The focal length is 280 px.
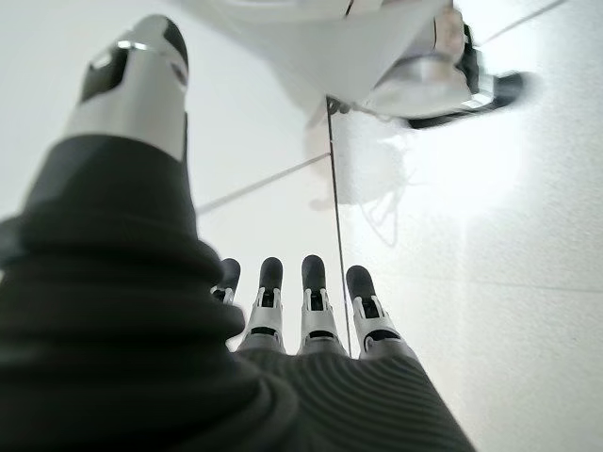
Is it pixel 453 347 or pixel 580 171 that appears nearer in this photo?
pixel 580 171

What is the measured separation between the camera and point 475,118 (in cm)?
52.8

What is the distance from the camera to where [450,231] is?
60.0 centimetres

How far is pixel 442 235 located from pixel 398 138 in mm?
233

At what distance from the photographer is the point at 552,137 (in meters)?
0.48

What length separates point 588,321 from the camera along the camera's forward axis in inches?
20.12

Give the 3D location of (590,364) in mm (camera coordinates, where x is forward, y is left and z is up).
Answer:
(525, -622, -272)

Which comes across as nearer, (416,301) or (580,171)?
(580,171)

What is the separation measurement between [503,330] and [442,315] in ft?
0.38

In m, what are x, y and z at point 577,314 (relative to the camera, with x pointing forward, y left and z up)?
(0.519, -0.577, -0.167)

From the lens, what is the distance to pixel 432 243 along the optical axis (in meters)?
0.62

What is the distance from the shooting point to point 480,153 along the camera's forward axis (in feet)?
1.77

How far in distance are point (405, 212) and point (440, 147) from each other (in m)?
0.15

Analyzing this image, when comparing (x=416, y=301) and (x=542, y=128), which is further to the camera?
(x=416, y=301)

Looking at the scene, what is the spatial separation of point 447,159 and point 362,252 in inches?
10.94

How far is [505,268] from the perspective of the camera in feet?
1.86

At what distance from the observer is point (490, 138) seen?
1.727ft

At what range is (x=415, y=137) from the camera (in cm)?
58.3

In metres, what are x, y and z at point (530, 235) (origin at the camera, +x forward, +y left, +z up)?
(0.533, -0.491, -0.015)

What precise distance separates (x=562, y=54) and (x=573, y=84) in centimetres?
5.3

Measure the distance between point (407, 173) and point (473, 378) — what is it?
509 millimetres
